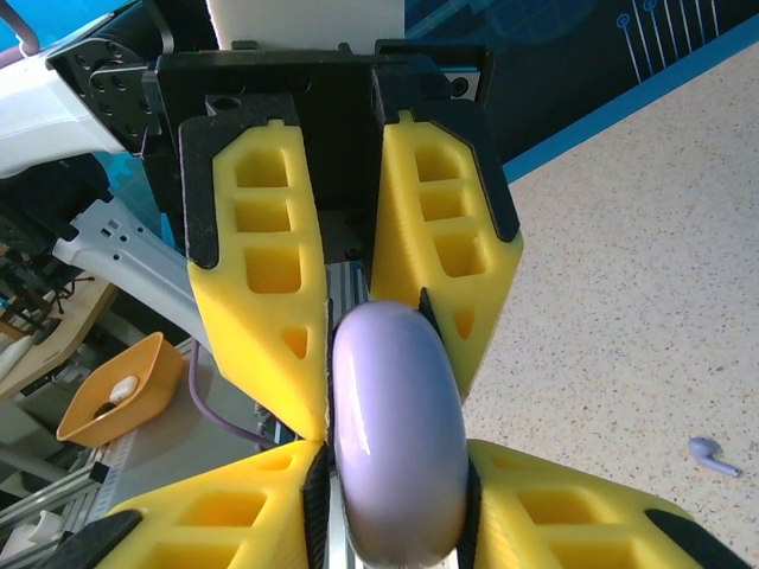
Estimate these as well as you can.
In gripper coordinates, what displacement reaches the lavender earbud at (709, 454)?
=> 22.8 cm right, 17.4 cm down, 17.0 cm forward.
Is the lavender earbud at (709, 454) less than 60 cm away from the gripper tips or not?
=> Yes.
